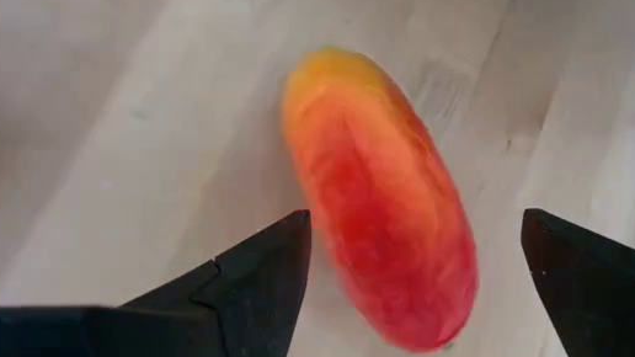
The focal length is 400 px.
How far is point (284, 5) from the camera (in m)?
0.172
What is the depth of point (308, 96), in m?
0.130
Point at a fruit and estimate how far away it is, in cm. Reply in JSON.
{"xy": [382, 197], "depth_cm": 12.6}
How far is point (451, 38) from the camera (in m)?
0.199
